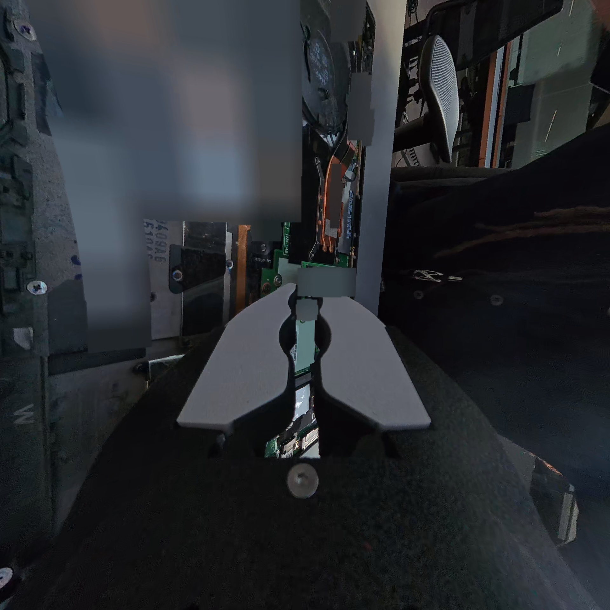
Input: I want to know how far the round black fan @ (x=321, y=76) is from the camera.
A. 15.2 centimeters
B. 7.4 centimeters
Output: A
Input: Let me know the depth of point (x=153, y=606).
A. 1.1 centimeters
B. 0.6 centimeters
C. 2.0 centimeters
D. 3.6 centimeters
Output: D
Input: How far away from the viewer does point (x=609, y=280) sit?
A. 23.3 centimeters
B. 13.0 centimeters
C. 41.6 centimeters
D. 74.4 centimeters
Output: A
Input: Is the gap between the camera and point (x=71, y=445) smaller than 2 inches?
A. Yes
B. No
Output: B
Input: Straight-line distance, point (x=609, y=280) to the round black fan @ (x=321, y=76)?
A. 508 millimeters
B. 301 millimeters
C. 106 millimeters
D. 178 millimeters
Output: B
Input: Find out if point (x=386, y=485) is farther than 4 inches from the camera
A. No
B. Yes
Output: A
